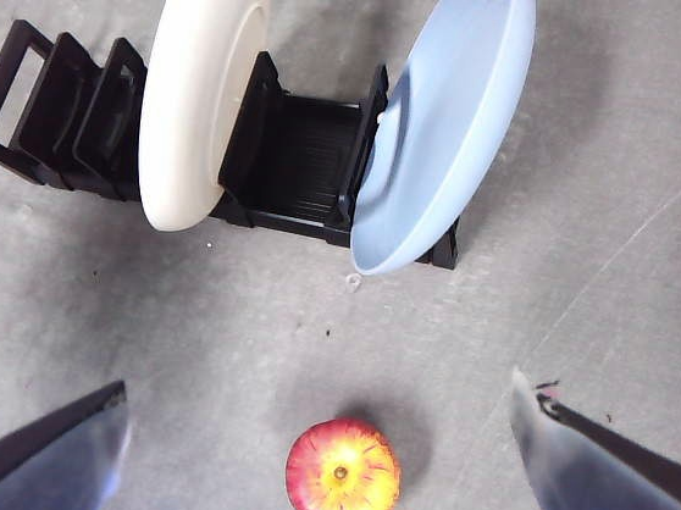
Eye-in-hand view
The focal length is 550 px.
**The apple @ (342,477) closer than 10cm to the fingertips?**
no

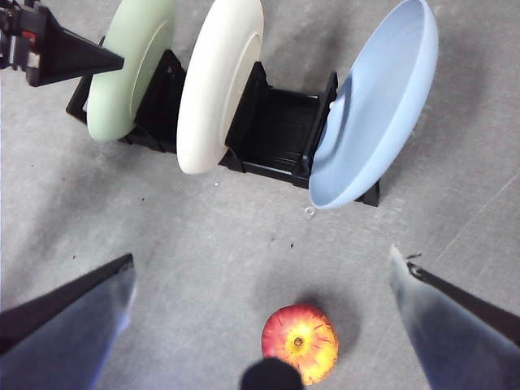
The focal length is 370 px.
**The apple @ (300,342) closer than 50cm to the fingertips?**
yes

